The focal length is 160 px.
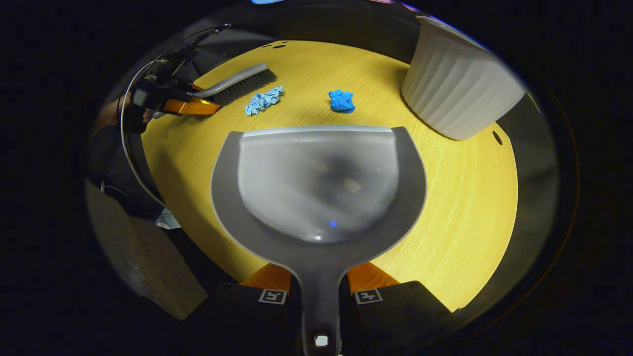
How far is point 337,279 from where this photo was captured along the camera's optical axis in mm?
85

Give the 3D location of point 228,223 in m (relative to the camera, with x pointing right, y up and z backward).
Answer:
(-0.076, -0.040, -0.116)

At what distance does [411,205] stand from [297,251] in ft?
0.362

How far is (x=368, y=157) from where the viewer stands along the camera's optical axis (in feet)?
0.537

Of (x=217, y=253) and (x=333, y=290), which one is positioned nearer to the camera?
(x=333, y=290)

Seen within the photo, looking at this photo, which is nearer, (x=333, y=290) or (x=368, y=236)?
(x=333, y=290)

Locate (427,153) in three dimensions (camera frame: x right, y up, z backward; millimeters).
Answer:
(169, 50, -196)

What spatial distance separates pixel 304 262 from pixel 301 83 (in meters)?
0.320

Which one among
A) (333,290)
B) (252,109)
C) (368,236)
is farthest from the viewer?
(252,109)

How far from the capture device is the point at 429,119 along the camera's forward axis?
18.9 cm

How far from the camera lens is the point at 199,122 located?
243mm

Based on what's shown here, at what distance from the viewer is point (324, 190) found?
0.160 meters

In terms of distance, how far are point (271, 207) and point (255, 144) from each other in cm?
8.6

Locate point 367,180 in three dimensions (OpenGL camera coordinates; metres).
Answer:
(0.052, 0.002, -0.159)

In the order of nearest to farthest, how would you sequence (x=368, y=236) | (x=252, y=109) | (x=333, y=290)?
(x=333, y=290), (x=368, y=236), (x=252, y=109)

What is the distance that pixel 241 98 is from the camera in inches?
9.86

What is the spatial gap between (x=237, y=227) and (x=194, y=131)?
27.1 centimetres

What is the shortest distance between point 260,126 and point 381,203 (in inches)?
8.35

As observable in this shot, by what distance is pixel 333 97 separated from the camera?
20.6cm

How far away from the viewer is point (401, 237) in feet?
0.337

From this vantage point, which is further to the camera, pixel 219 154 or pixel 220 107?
pixel 220 107

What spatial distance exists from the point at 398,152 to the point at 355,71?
0.255m

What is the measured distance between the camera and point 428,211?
0.570ft
